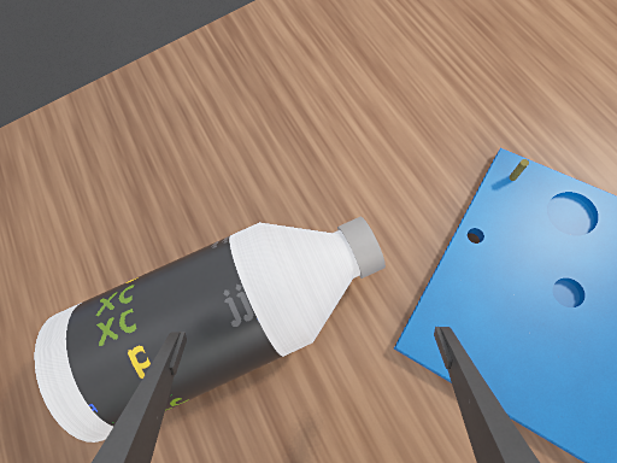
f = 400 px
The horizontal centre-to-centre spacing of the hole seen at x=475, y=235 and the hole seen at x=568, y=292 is 5.5 cm.
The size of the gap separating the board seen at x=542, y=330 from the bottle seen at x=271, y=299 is 3.1 cm.
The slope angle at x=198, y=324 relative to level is 18 degrees.
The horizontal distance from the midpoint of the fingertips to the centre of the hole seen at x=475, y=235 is 10.7 cm.
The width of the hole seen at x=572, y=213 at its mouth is 2.7 cm.
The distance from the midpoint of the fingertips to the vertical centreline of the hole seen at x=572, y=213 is 16.0 cm.
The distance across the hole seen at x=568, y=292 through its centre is 1.6 cm.
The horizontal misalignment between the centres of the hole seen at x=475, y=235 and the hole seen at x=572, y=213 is 5.6 cm.
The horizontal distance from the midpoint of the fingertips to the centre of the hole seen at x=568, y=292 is 13.4 cm.
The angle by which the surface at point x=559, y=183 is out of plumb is 90 degrees.
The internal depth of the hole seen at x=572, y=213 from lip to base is 0.5 cm.
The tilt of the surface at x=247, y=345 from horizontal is 50 degrees.
